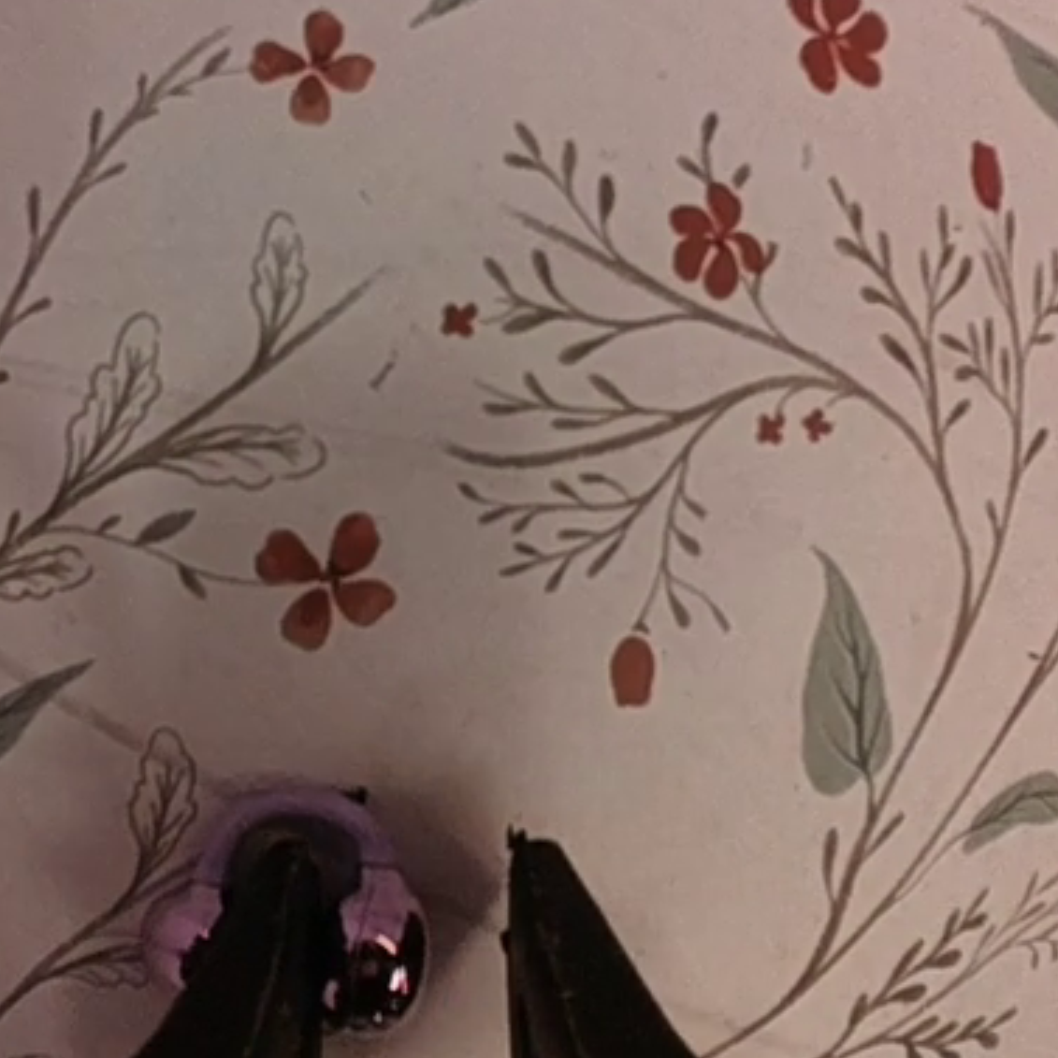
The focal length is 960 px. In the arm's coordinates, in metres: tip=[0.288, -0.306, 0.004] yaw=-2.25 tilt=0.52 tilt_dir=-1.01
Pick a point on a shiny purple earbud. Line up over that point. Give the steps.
Shiny purple earbud: at (380, 952)
Going straight down, the gripper lands at: (415, 878)
Error right in the picture ≈ -0.005 m
Error up in the picture ≈ -0.004 m
Picture right, in the arm's axes = (cos(yaw), sin(yaw)) = (cos(-2.25), sin(-2.25)) = (-0.628, -0.778)
Picture up, in the arm's axes = (-sin(yaw), cos(yaw)) = (0.778, -0.628)
Move = error right * picture right + error up * picture up = -0.005 * (-0.628, -0.778) + (-0.004) * (0.778, -0.628) = (0.000, 0.006) m
Goal = tip + move = (0.288, -0.306) + (0.000, 0.006) = (0.288, -0.300) m
Length of the move = sqrt(0.000^2 + 0.006^2) = 0.006 m
Lined up before moving (within 0.02 m)? 0.006 < 0.02, so yes
